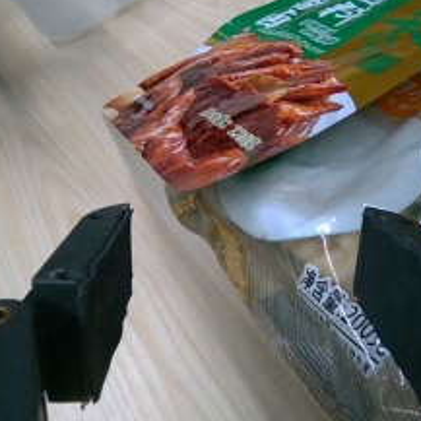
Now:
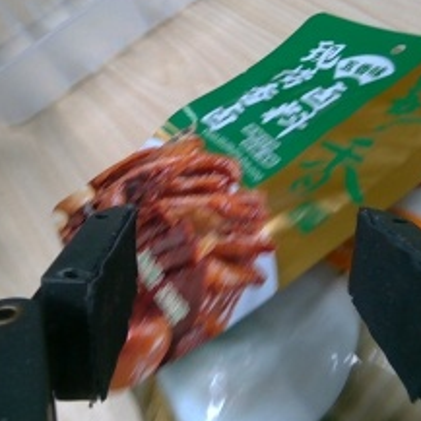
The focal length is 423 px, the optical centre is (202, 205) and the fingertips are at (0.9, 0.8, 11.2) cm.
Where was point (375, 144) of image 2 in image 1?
out of view
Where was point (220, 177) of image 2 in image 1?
[281, 54]
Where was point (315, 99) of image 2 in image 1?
out of view
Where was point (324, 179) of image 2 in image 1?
[390, 41]
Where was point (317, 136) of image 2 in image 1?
[376, 19]
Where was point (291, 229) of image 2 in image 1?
[362, 74]
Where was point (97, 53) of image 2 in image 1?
out of view
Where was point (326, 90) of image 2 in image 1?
out of view
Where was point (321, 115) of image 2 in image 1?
[377, 7]
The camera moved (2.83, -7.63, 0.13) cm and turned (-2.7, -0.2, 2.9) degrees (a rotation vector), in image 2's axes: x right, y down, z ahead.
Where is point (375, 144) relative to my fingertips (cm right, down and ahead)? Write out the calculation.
In image 1: out of view, so can't triangulate
Depth by eye: about 18.7 cm
Right of the camera = (x - centre x) * depth / focal length = (375 - 202) * 18.7 / 423 = 7.6 cm
Down from the camera = (y - centre y) * depth / focal length = (144 - 205) * 18.7 / 423 = -2.7 cm
From the fingertips = (right, down, depth) - fingertips = (7.6, -2.7, 18.7) - (0.9, 0.8, 11.2) = (6.7, -3.5, 7.5) cm
Between the fingers? no
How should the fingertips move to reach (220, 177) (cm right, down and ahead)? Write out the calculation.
In image 1: (281, 54)
Lens distortion: small
Without the rotation = (281, 54) rotated by (2.7, 0.2, -2.9) degrees = (276, 27)
Disparity in y = 27 - 177 = -150 px
Pixels from centre = 27 - 205 = -178 px
Depth = (focal length * move down - pixels from centre * move ahead) / disparity = (423 * (-7.63) - (-178) * 0.13) / (-150) = (-3227.49 - (-23.14)) / (-150) = -3204.35 / (-150) = 21.4 cm
Right of the camera = (x - centre x) * depth / focal length = (220 - 202) * 21.4 / 423 = 0.9 cm
Down from the camera = (y - centre y) * depth / focal length = (177 - 205) * 21.4 / 423 = -1.4 cm
From the fingertips = (right, down, depth) - fingertips = (0.9, -1.4, 21.4) - (0.9, 0.8, 11.2) = (0.0, -2.2, 10.2) cm
Between the fingers? no
